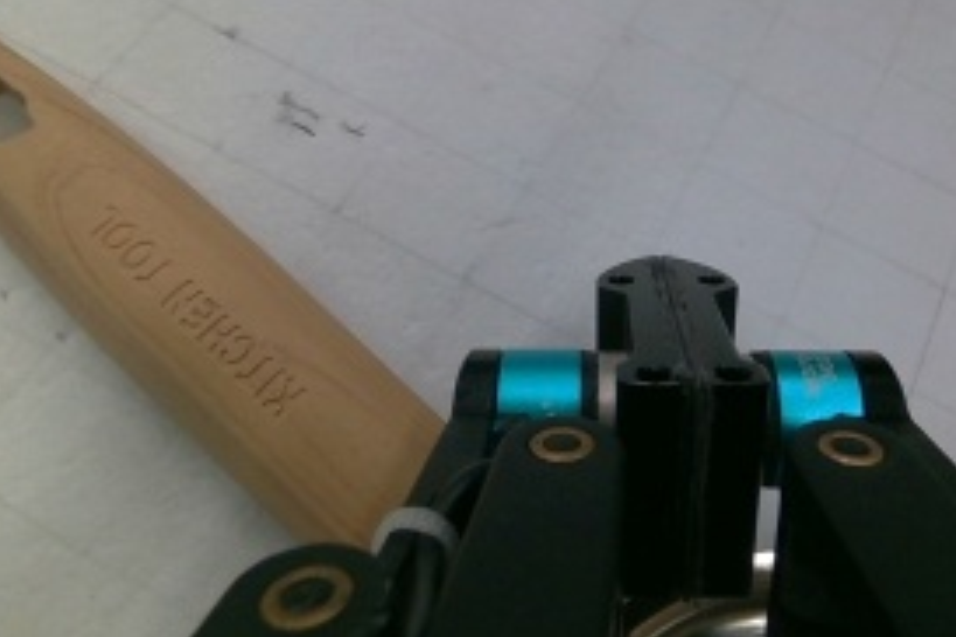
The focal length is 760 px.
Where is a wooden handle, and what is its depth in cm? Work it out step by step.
Pixel: (309, 418)
Edges: (96, 332), (211, 209)
Size in the image = √((211 − 96)² + (332 − 209)²) = 168 px
Actual size ≈ 2.2 cm
Depth = focal length × actual size ÷ size in the image = 760 × 2.2 ÷ 168 = 10.0 cm
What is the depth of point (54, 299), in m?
0.113
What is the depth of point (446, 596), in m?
0.051
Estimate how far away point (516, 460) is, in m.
0.066
